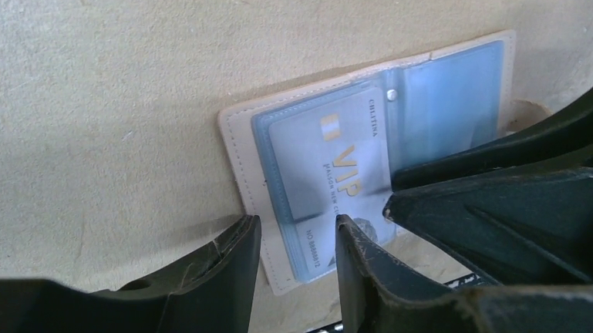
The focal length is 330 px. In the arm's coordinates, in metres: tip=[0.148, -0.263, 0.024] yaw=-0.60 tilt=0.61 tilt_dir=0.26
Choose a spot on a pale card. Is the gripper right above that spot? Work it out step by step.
Pale card: at (328, 170)
Where the gripper would land: (285, 207)
Gap right in the image: about 0.023 m
Gap up in the image: about 0.016 m
Image right, in the arm's axes = (cos(yaw), sin(yaw)) = (cos(-0.60), sin(-0.60)) = (0.825, -0.565)
Image up, in the arm's axes = (-sin(yaw), cos(yaw)) = (0.565, 0.825)
Move = gap right * image right + gap up * image up = 0.023 * (0.825, -0.565) + 0.016 * (0.565, 0.825) = (0.028, 0.000) m
Goal = tip + move = (0.148, -0.263) + (0.028, 0.000) = (0.176, -0.263) m
Length of the move = sqrt(0.028^2 + 0.000^2) = 0.028 m
Lined up (within 0.02 m)? 0.028 >= 0.02, so no
